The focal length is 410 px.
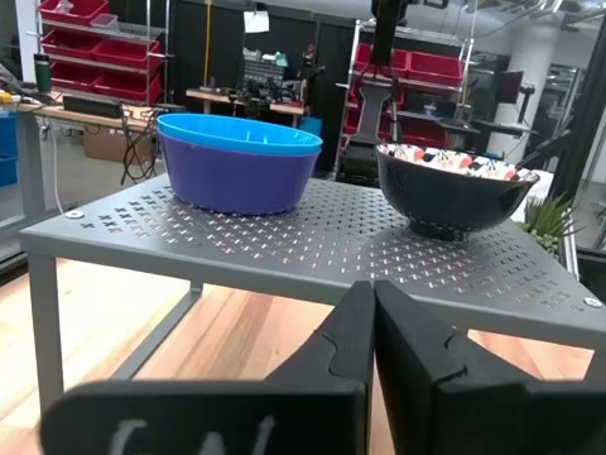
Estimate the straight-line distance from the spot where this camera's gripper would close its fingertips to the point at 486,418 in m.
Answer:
0.07

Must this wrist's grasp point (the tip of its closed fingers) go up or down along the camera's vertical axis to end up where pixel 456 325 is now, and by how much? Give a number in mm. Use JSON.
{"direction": "down", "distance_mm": 29}

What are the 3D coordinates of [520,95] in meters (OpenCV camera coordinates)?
(2.133, -1.294, 3.826)

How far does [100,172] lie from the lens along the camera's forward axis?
12.334ft

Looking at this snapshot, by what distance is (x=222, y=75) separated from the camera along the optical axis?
15.603ft

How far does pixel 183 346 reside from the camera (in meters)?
0.39

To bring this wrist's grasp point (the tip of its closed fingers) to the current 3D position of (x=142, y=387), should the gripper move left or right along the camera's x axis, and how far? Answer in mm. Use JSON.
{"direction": "left", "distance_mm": 34}

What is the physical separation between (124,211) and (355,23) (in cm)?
459.5

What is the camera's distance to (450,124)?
11.432ft

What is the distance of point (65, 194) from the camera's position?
3.20 m

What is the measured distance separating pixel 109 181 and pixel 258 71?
1.92 m

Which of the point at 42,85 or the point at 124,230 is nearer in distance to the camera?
the point at 124,230

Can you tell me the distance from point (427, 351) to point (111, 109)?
2.46m

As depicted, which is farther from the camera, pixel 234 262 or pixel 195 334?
pixel 195 334

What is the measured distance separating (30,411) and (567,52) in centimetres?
475.0

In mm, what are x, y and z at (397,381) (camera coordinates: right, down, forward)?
(19, 31, 80)

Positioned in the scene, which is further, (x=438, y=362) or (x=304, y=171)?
(x=304, y=171)

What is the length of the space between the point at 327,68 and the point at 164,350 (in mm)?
4469

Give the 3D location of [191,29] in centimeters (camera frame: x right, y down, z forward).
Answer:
(-124.2, -221.5, 470.0)

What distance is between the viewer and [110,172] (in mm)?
3794

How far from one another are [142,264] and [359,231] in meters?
0.14

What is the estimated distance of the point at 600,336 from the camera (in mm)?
191

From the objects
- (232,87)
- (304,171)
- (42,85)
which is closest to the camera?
(304,171)

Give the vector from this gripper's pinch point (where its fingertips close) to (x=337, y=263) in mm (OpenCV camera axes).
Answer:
(0, 0, 124)

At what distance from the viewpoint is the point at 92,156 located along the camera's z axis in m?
4.05

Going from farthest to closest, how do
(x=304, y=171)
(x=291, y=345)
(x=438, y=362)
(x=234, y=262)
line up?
(x=291, y=345) > (x=304, y=171) > (x=234, y=262) > (x=438, y=362)

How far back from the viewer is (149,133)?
210.3 cm
